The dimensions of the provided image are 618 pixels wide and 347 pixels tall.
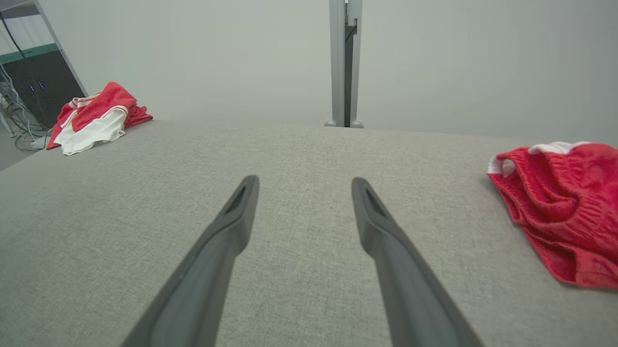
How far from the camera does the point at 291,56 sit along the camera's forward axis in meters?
0.629

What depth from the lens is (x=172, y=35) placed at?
68.5cm

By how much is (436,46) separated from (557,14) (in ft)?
0.753

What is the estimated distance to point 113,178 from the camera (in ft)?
1.029

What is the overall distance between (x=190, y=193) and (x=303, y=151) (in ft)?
0.498

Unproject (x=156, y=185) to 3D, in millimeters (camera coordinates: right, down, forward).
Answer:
(-187, 17, 290)

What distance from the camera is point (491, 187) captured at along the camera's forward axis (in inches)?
9.62

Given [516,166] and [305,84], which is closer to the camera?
[516,166]

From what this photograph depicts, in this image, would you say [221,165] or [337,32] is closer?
[221,165]

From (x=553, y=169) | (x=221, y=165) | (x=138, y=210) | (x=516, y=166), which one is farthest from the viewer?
(x=221, y=165)

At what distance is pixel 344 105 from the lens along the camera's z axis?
68.4 cm

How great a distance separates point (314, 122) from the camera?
72.2cm

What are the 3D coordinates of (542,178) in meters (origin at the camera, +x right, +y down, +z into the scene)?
(0.202, 0.006, 0.196)

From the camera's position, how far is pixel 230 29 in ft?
2.075

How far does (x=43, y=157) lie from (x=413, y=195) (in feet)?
2.039

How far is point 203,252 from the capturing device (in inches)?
2.67

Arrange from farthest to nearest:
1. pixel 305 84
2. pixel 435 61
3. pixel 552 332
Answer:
pixel 305 84, pixel 435 61, pixel 552 332

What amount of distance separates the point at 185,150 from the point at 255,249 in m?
0.235

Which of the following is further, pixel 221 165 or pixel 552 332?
pixel 221 165

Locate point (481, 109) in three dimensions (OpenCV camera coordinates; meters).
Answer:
(0.433, -0.154, 0.579)

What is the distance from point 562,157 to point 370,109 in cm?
49.9

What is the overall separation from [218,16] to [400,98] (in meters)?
0.531

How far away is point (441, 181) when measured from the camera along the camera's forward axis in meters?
0.257
